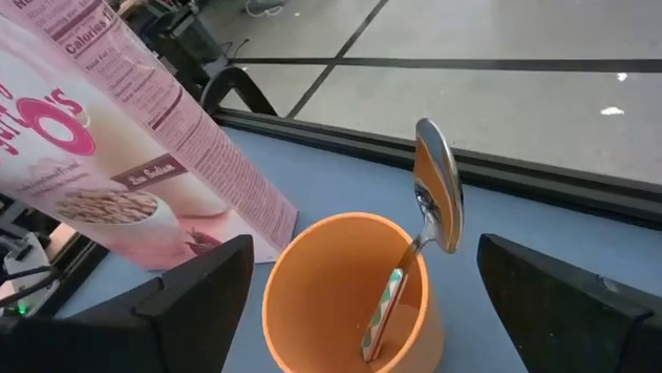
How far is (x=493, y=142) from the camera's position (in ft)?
3.923

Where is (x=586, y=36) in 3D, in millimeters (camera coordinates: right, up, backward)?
(996, 584, -1298)

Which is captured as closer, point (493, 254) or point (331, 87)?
point (493, 254)

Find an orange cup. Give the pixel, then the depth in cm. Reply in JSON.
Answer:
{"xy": [346, 297], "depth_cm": 19.2}

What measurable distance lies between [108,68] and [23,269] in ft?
1.400

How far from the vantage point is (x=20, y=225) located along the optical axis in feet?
6.829

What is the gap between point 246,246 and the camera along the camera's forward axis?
9.8cm

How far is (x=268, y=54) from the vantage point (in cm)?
256.4

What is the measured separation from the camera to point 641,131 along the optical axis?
98.8 cm

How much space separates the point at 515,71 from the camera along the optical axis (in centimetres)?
134.1

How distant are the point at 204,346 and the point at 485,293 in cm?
18.4

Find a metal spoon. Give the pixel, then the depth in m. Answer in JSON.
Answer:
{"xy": [435, 187], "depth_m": 0.108}

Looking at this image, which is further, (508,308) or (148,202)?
(148,202)

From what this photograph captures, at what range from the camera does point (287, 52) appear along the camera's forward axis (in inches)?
95.83

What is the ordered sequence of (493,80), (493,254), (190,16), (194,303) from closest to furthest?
(194,303) < (493,254) < (493,80) < (190,16)

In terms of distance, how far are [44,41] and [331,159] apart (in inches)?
9.28

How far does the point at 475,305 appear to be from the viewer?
8.13 inches

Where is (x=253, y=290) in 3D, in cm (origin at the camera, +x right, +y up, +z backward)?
(-6.7, -8.9, -28.9)

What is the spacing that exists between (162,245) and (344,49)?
6.600ft
